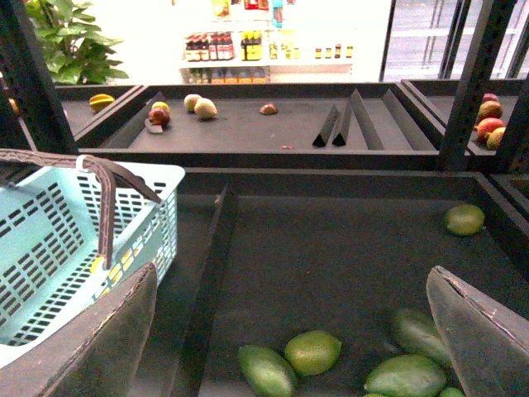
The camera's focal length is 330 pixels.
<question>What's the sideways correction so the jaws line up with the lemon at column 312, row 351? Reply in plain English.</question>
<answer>Something like 5.9 centimetres to the right.</answer>
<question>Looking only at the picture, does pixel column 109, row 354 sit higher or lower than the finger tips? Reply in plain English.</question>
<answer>Pixel column 109, row 354 is lower in the picture.</answer>
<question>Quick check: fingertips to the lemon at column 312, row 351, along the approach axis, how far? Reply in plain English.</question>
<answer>21.7 centimetres.</answer>
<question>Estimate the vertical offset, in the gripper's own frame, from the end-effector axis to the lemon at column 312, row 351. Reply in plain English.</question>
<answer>Roughly 34.2 centimetres down.</answer>
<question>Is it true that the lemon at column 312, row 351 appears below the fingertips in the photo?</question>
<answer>Yes.</answer>
